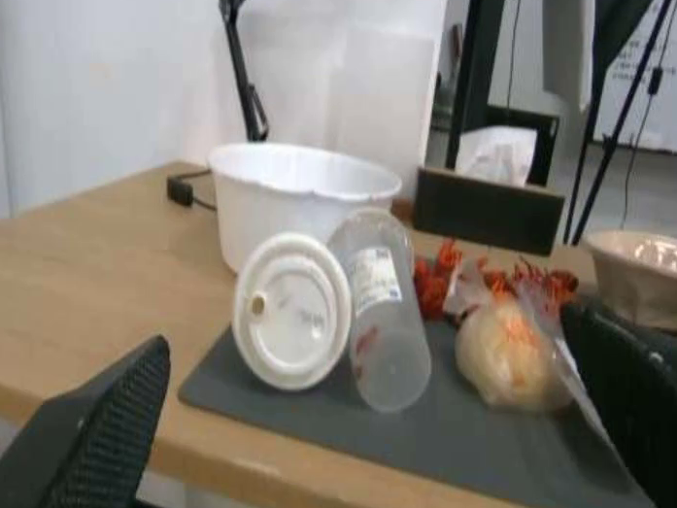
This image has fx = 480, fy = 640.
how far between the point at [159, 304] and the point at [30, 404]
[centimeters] About 14.5 cm.
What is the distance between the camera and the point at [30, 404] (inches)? About 11.6 in.
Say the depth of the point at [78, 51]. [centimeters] About 92.5 cm.
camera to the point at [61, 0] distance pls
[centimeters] About 90.9 cm.
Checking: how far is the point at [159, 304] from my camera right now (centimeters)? About 42.9 cm.
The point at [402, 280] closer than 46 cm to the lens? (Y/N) Y.
